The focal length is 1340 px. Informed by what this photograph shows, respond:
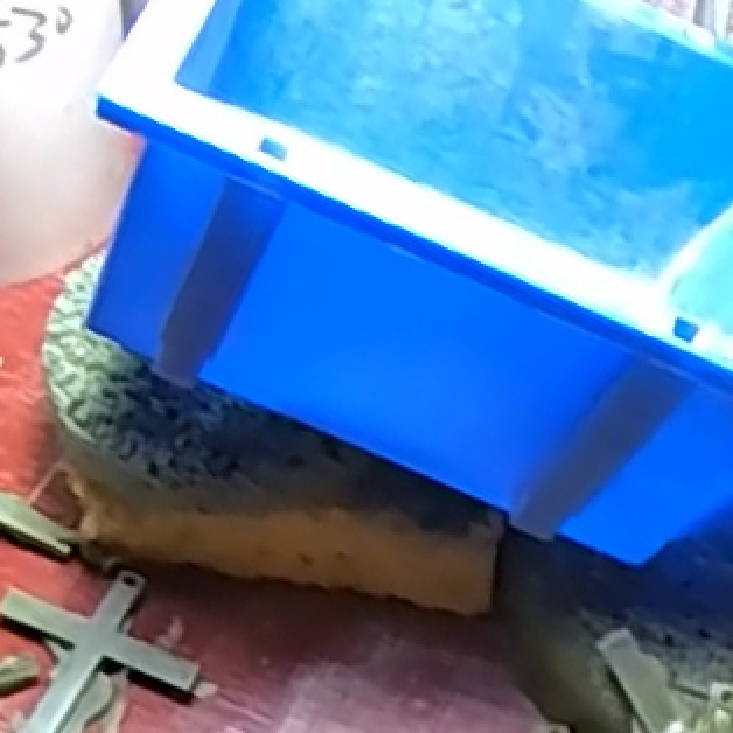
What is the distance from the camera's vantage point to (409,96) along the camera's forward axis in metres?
0.36

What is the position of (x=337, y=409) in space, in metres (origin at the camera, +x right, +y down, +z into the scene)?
(-0.007, 0.010, 0.312)

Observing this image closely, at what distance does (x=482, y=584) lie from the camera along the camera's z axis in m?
0.36

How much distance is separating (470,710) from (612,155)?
0.15 m

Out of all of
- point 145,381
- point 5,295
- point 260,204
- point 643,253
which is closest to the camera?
point 260,204

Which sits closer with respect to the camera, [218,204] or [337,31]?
[218,204]

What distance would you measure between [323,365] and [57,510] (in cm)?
13.5

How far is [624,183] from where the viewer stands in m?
0.37

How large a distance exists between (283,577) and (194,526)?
0.095 ft

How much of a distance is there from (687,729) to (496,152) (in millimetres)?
156

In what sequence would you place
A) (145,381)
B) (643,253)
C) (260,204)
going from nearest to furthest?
(260,204), (145,381), (643,253)

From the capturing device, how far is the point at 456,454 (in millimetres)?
313

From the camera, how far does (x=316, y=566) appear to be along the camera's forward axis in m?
0.36

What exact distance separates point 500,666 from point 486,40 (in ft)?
0.53

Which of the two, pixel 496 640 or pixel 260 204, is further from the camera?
pixel 496 640

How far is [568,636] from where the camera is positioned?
0.33 meters

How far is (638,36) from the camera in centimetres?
33.9

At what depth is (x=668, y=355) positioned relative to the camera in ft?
0.87

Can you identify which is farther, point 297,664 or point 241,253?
point 297,664

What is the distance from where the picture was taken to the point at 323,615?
0.37 meters

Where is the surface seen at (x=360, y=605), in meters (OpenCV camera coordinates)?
(-0.002, 0.065, 0.370)

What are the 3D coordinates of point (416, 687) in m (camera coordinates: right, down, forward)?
(0.013, 0.082, 0.354)

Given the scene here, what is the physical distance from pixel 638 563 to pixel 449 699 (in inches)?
2.44
